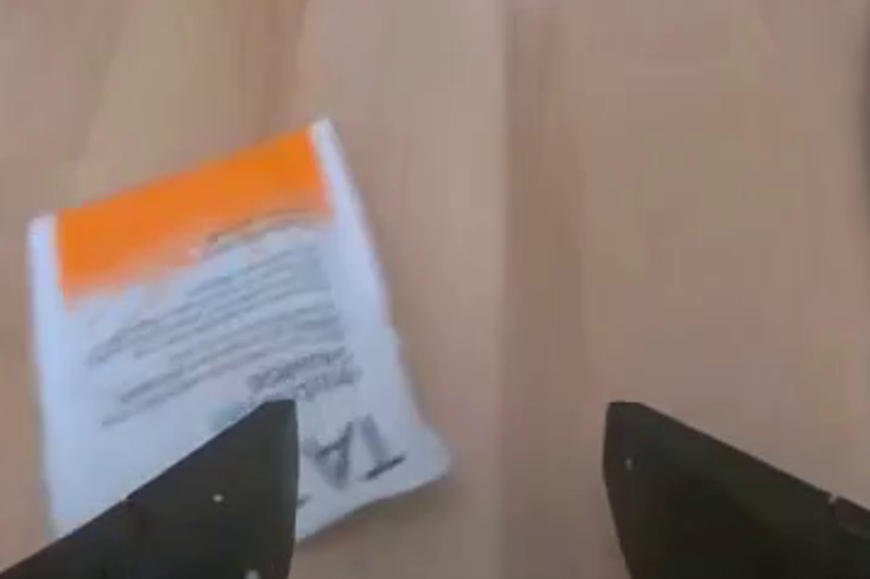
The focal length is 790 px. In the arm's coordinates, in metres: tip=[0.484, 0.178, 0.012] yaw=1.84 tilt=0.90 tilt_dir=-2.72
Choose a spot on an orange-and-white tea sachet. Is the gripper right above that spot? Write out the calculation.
Orange-and-white tea sachet: pixel (212, 345)
Going straight down, the gripper lands at: (475, 476)
Error right in the image ≈ -0.047 m
Error up in the image ≈ 0.025 m
Image right, in the arm's axes = (cos(yaw), sin(yaw)) = (cos(1.84), sin(1.84)) = (-0.266, 0.964)
Image up, in the arm's axes = (-sin(yaw), cos(yaw)) = (-0.964, -0.266)
Move = error right · image right + error up · image up = -0.047 · (-0.266, 0.964) + 0.025 · (-0.964, -0.266) = (-0.012, -0.052) m
Goal = tip + move = (0.484, 0.178) + (-0.012, -0.052) = (0.472, 0.126) m
Distance to move = √((-0.012)² + (-0.052)²) = 0.053 m
Lined up (within 0.02 m)? 0.053 ≥ 0.02, so no
